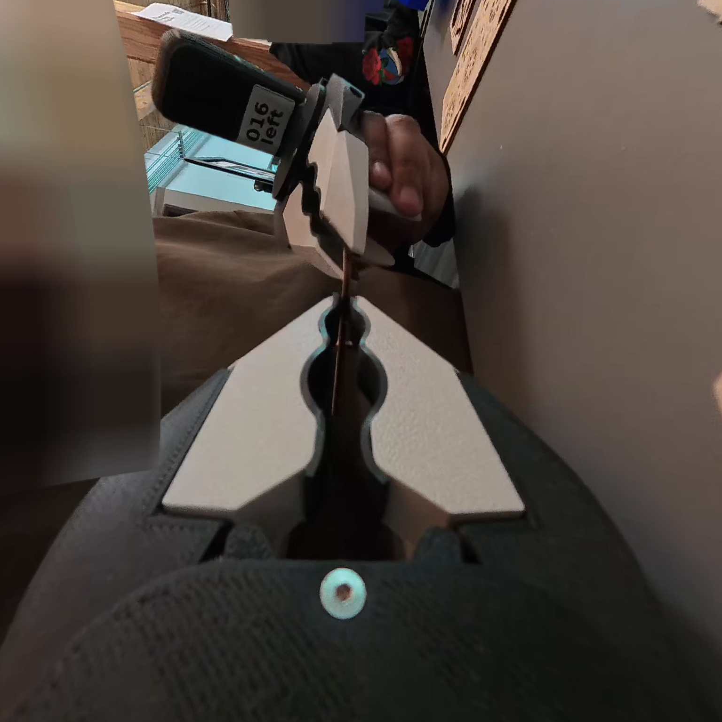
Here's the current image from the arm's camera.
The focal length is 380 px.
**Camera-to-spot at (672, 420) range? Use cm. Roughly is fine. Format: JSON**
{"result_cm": 9}

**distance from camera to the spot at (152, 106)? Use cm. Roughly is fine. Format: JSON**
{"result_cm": 381}

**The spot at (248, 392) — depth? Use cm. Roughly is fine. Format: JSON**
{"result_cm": 9}

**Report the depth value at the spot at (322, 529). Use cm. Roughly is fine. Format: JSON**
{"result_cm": 21}

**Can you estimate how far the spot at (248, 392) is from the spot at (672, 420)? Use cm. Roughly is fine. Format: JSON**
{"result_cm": 9}

